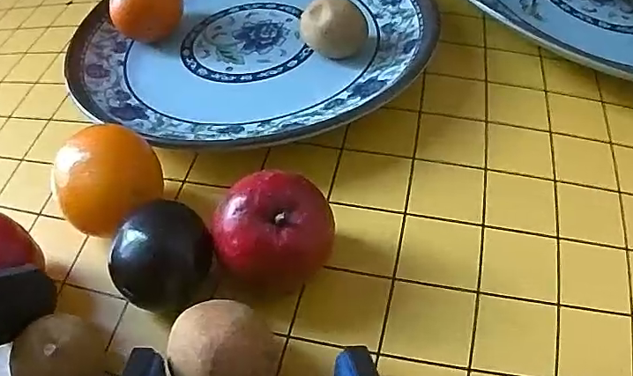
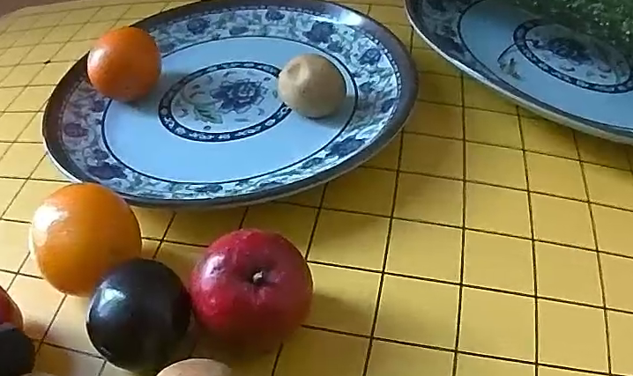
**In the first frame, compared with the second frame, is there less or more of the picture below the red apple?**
More.

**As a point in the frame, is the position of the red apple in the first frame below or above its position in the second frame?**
Above.

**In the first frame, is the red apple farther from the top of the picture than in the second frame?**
No.

